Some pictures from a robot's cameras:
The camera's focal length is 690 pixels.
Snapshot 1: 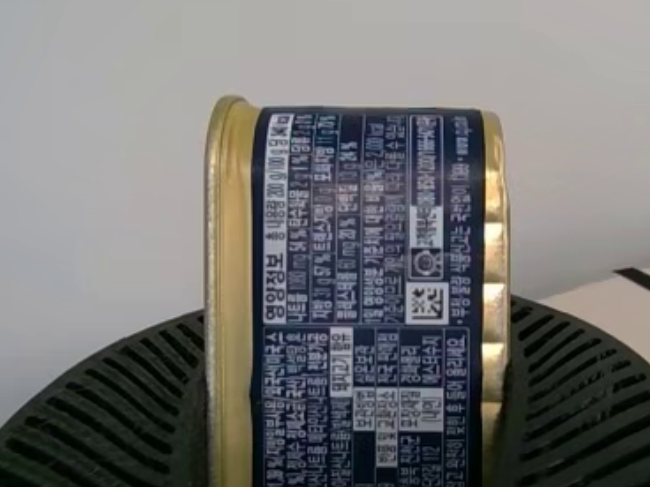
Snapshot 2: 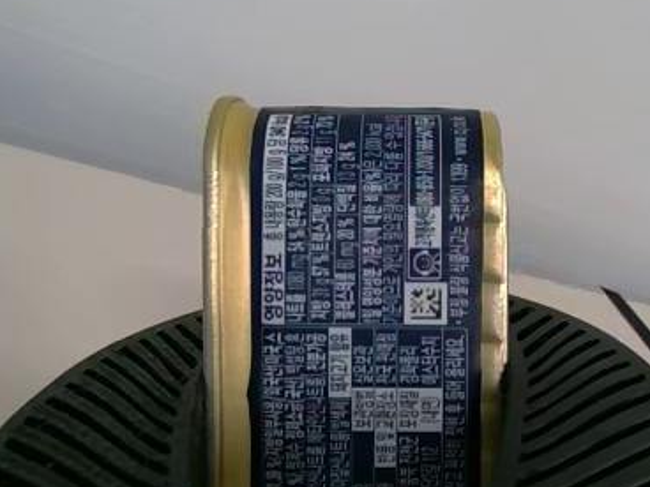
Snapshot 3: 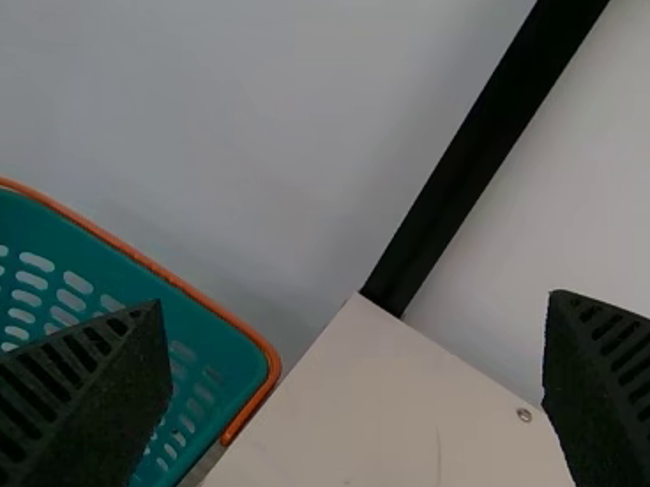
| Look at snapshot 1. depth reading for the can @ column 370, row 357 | 10 cm |
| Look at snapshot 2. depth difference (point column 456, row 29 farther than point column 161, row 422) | 33 cm |
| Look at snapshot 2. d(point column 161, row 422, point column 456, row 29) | 38 cm |
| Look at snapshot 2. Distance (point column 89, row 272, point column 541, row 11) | 32 cm |
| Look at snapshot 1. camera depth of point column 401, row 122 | 11 cm |
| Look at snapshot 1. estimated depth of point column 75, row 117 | 46 cm |
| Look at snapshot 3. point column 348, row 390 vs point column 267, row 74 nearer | point column 348, row 390 |
